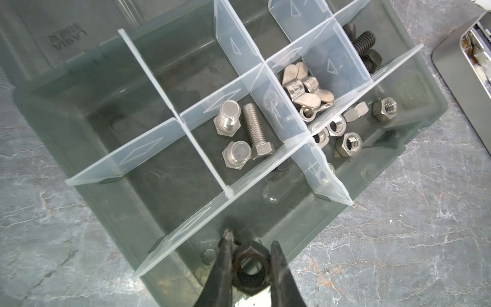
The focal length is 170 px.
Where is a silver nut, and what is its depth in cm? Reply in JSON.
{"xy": [386, 106], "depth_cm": 20.4}
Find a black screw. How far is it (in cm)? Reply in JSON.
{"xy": [364, 43], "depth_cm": 16.6}
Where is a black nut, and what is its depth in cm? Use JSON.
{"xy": [251, 252], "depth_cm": 8.5}
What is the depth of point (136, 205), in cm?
14.9
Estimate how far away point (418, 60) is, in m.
0.169
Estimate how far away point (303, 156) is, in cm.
15.9
